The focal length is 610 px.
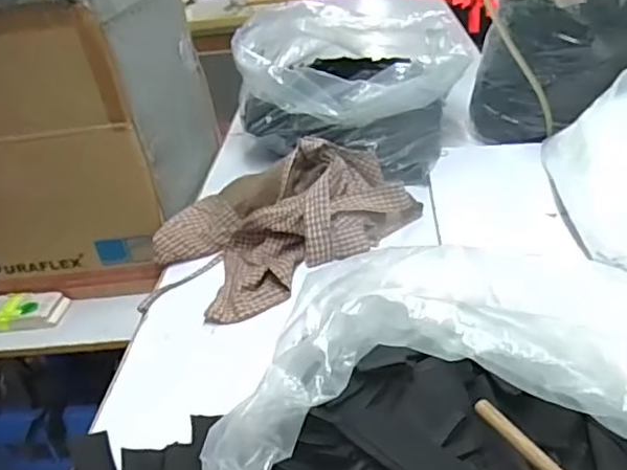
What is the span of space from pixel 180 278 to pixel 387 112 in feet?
1.412

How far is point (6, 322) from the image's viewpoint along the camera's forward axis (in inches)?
36.83

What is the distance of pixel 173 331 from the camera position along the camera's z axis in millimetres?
750

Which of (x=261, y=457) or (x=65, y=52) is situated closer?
(x=261, y=457)

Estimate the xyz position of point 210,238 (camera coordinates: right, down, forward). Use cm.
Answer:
(-14.5, 0.4, 89.7)

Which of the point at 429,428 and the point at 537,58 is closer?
the point at 429,428

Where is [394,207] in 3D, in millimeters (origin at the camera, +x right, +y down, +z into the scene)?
(118, -40, 883)

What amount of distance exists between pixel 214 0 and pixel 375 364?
7.230 feet

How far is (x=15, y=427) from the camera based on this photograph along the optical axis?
1.087 metres

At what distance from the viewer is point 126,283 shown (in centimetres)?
98.3

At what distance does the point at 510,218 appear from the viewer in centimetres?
84.4

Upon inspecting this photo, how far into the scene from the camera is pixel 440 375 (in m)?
0.564

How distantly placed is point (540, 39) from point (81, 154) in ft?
2.309

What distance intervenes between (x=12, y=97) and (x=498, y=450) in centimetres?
76.1

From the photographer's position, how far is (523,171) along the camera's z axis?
94.2cm

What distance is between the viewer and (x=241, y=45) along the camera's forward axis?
42.81 inches

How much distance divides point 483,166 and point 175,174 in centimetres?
49.7

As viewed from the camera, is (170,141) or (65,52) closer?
(65,52)

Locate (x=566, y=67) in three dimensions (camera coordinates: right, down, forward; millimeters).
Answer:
(399, -264, 930)

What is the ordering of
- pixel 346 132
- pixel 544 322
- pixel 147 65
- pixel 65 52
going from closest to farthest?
pixel 544 322 → pixel 65 52 → pixel 147 65 → pixel 346 132

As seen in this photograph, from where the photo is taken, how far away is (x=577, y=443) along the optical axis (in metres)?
0.497

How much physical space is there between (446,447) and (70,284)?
26.90 inches

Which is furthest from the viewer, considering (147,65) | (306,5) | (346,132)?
(306,5)
